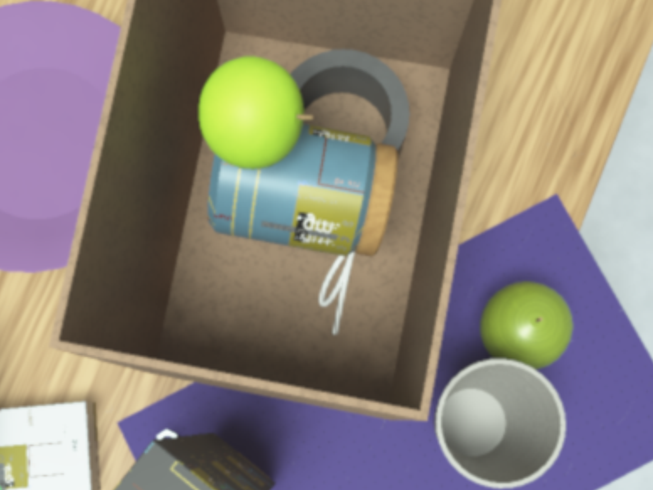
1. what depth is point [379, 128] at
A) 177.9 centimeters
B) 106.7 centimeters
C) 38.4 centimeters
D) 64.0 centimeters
D
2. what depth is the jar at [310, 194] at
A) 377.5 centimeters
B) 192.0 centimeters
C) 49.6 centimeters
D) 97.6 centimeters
C
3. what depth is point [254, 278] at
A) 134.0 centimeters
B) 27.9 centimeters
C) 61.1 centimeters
C
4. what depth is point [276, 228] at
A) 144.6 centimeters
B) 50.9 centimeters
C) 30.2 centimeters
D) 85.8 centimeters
B
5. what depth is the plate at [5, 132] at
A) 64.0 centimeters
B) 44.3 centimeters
A
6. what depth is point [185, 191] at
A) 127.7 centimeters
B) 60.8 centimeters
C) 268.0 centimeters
B
